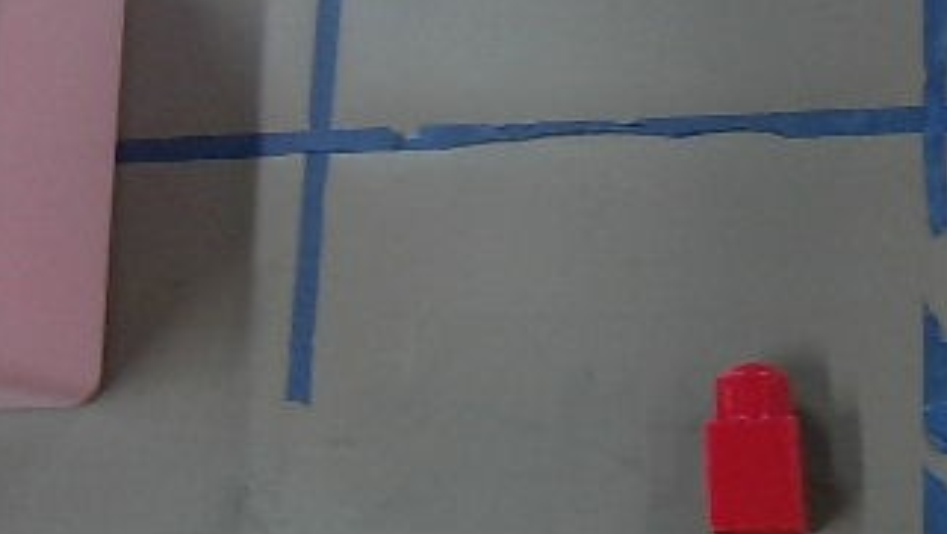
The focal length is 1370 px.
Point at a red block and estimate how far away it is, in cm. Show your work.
Location: (753, 441)
Edge pixels: (707, 455), (802, 448)
Apparent size = sqrt((802 - 707)^2 + (455 - 448)^2) = 95 px
Physical size ≈ 3.1 cm
Depth = focal length * physical size / apparent size = 1370 * 3.1 / 95 = 44.7 cm
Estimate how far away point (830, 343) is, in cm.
48.3
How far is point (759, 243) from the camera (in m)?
0.494
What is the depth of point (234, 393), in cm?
53.2
